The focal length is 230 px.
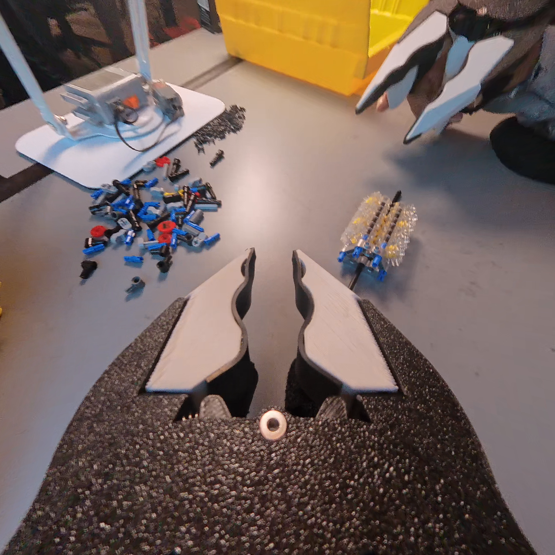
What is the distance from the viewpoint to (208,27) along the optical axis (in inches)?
19.50

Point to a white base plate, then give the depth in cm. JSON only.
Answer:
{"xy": [90, 159], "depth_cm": 26.8}

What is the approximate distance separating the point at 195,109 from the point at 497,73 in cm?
33.5

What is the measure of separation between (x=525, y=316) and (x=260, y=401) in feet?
0.71

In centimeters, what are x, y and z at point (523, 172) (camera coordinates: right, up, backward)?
(28.8, 12.3, -27.2)

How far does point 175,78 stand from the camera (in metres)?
0.39

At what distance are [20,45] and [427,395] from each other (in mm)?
1883

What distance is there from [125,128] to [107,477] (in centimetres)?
36.6

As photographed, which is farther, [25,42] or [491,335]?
[25,42]

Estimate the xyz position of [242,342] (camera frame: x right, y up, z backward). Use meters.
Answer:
(-0.011, -0.022, -0.077)

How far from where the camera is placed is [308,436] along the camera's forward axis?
1.98 inches

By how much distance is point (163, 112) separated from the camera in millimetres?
312

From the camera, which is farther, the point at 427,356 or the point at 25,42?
the point at 25,42

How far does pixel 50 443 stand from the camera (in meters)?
0.14

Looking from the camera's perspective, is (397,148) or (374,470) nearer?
(374,470)

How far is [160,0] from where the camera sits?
5.257 feet

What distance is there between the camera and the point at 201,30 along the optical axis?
50.4 cm

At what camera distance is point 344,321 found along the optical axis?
0.280 feet
